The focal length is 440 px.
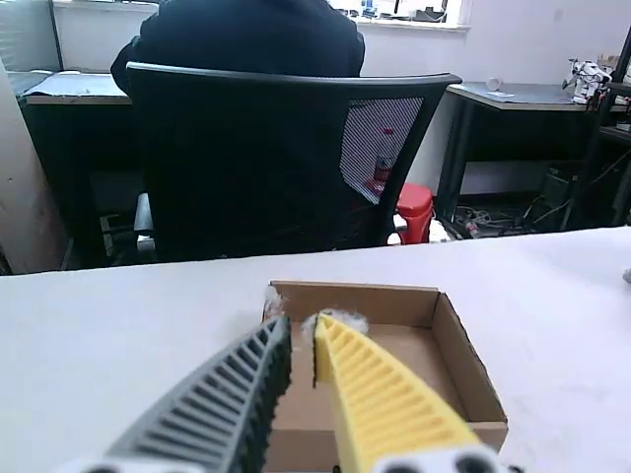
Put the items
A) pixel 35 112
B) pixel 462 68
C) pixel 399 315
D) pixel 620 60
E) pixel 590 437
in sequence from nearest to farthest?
pixel 590 437, pixel 399 315, pixel 35 112, pixel 620 60, pixel 462 68

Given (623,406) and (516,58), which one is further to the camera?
(516,58)

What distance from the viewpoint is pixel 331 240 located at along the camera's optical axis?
28.69 inches

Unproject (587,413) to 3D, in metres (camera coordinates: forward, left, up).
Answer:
(0.322, -0.196, -0.128)

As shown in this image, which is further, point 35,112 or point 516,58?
point 516,58

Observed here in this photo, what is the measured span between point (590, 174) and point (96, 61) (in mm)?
1941

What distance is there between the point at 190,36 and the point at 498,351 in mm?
513

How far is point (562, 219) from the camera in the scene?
185.8 centimetres

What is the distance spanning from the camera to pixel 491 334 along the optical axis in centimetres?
39.3

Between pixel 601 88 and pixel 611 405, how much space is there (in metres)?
1.658

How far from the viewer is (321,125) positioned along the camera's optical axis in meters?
0.582

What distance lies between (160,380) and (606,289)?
0.450m

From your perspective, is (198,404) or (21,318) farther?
(21,318)

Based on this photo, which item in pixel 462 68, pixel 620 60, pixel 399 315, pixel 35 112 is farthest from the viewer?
pixel 462 68

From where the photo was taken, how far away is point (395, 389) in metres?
0.095

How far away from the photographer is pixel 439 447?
0.079 m

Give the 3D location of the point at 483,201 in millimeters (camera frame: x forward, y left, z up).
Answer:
(2129, -799, 170)

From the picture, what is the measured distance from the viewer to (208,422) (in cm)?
8.2

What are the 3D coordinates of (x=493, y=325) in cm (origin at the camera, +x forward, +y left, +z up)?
(40.4, -16.1, -8.0)

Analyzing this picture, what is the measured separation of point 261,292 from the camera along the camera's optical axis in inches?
16.55

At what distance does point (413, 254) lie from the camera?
20.05 inches

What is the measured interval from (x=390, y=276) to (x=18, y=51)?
1400 mm

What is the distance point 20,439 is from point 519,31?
2.215m
